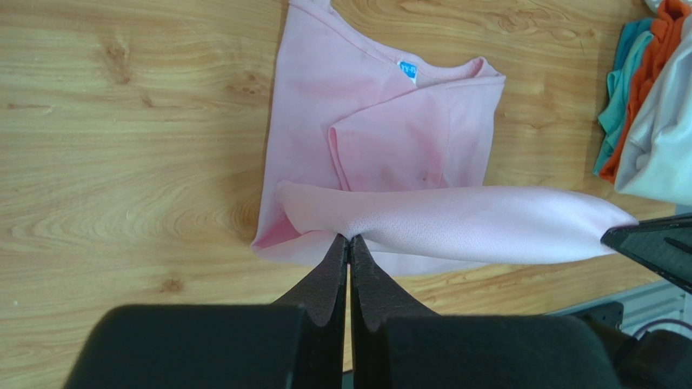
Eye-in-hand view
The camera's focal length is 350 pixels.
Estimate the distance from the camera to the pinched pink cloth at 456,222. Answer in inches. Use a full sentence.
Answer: The depth at the pinched pink cloth at 456,222 is 6.6 inches.
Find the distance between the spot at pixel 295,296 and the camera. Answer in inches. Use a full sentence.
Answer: The estimated depth of the spot at pixel 295,296 from the camera is 3.3 inches.
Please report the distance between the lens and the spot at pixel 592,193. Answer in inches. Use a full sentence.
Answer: The camera sees the spot at pixel 592,193 at a depth of 19.1 inches.
